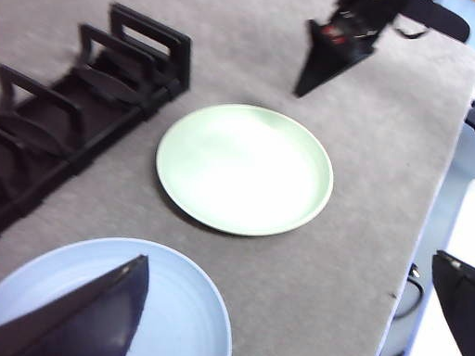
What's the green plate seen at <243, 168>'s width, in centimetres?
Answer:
20.9 cm.
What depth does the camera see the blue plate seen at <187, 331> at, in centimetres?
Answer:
36.8 cm.
